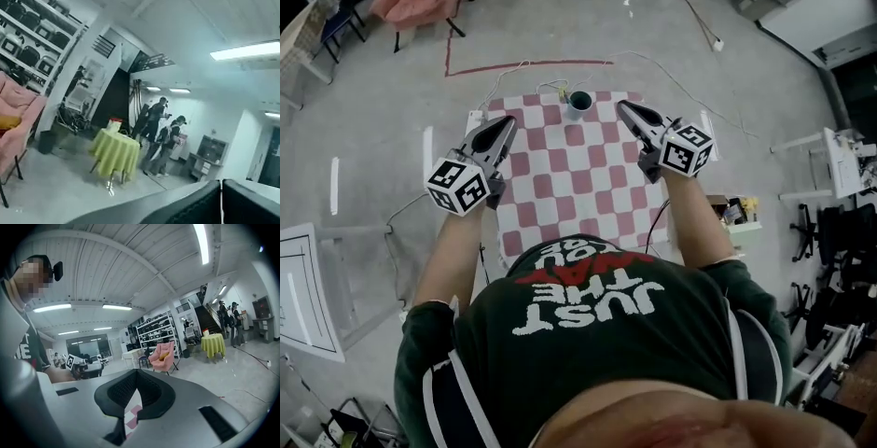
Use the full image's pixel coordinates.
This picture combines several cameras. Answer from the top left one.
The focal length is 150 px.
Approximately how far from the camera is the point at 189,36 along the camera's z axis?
8.946ft

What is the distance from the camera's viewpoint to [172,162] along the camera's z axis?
404.3cm

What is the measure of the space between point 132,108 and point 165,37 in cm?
368.0

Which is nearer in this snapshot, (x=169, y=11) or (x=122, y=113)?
(x=169, y=11)

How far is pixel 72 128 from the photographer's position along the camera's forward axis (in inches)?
106.66

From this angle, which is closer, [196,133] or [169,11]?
[169,11]

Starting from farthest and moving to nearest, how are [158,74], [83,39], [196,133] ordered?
[158,74]
[196,133]
[83,39]

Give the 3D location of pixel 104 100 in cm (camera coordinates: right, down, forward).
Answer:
(-140.4, -45.5, 665.0)

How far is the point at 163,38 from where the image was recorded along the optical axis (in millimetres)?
3338

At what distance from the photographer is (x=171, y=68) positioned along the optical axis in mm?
4881

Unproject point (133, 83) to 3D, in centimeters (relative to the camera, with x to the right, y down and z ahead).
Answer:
(-33.2, -128.3, 750.0)

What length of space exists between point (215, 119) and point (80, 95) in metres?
3.358

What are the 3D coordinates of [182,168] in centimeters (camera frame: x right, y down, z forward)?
(109.3, 159.1, 418.7)

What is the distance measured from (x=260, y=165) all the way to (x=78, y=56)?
6042 mm

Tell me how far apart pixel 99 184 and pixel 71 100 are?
1827 millimetres

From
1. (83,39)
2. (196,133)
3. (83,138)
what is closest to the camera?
(83,39)

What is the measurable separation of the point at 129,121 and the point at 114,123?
3889 mm

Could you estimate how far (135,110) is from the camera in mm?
6264

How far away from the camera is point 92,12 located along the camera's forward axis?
655.5 centimetres

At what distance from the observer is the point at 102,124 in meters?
5.990

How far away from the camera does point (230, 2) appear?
4.839ft

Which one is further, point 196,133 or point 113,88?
point 113,88

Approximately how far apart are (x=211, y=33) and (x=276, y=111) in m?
2.911
